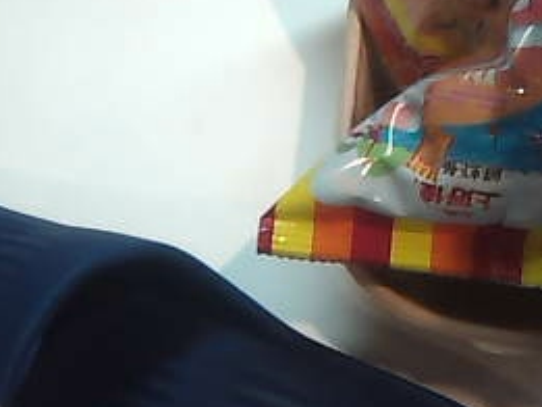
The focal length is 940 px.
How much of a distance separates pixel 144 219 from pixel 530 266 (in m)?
0.15

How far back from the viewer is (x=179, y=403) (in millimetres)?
301

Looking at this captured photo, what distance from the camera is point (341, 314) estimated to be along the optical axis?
333 millimetres

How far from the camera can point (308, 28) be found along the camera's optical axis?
37.8 centimetres

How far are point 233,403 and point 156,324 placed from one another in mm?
35

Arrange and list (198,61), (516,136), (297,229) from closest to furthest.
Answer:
(516,136)
(297,229)
(198,61)

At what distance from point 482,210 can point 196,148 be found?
0.14 m

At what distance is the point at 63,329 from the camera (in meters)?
0.32

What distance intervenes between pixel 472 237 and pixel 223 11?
169mm

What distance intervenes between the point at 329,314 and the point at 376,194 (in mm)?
88

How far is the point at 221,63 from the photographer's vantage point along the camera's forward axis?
375 mm

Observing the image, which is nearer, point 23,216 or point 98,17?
point 23,216

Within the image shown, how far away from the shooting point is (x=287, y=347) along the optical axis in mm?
301

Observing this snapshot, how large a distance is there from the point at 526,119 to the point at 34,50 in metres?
0.22

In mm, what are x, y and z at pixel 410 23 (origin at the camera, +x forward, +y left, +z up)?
(293, -44, 57)

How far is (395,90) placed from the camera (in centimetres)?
32.5

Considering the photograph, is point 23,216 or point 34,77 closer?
point 23,216

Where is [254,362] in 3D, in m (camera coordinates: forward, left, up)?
(0.301, 0.005, -0.049)

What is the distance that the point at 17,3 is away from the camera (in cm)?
39.4

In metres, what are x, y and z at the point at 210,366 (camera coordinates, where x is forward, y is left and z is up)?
(0.303, 0.019, -0.050)

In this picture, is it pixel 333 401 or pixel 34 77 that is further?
pixel 34 77

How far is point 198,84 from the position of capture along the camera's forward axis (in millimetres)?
372

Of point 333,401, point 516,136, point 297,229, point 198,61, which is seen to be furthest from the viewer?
point 198,61
